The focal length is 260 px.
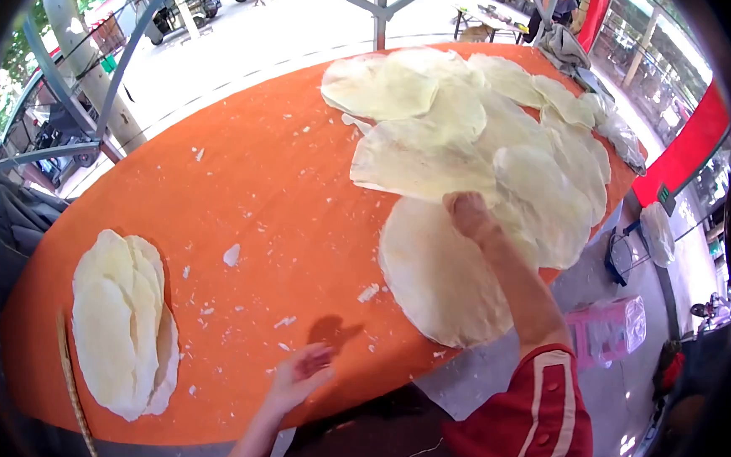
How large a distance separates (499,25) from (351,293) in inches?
133.29

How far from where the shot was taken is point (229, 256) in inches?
19.96

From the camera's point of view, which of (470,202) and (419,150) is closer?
(470,202)

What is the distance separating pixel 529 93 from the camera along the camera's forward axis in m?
0.806

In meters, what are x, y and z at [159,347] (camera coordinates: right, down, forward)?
(-0.461, 0.272, 0.396)

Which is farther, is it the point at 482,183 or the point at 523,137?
the point at 523,137

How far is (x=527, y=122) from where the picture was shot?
726 mm

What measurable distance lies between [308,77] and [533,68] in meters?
1.151

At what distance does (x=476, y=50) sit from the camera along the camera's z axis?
3.067 ft

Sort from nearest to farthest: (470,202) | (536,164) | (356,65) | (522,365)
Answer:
(522,365), (470,202), (536,164), (356,65)

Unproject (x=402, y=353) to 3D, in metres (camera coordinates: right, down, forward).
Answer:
(0.073, 0.235, 0.444)

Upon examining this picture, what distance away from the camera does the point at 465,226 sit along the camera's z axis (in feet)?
1.321

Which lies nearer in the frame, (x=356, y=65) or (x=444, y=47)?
(x=356, y=65)

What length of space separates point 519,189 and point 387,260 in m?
0.423

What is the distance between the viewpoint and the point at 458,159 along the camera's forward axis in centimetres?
63.1

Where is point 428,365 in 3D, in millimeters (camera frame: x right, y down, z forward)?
(124, 263, 439)

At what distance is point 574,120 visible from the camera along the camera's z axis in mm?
779

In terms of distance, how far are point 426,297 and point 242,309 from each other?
37.2 cm

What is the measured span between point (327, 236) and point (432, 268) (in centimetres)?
22.7

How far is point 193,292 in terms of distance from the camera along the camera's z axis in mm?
467

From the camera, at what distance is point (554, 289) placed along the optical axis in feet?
4.493

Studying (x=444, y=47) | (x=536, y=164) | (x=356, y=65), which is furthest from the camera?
(x=444, y=47)

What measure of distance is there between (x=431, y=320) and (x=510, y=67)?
1.176 metres
